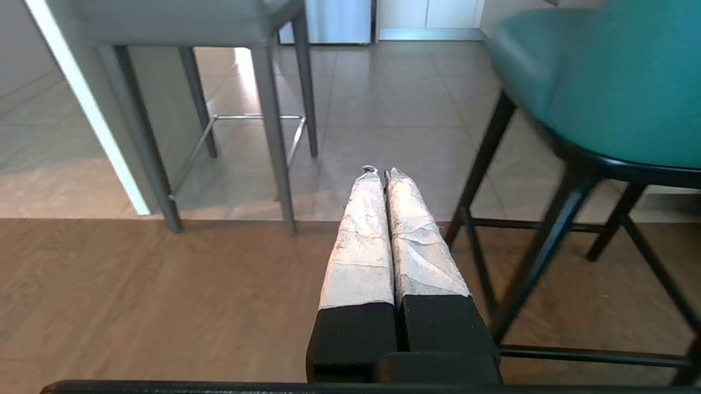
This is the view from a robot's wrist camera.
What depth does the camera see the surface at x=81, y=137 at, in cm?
149.3 cm
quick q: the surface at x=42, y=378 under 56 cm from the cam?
No
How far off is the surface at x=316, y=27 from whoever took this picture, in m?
2.360 m
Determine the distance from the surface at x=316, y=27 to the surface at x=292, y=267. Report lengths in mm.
1949 mm
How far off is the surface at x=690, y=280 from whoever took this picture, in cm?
91.1 cm
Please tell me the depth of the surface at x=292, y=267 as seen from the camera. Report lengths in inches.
37.6 in
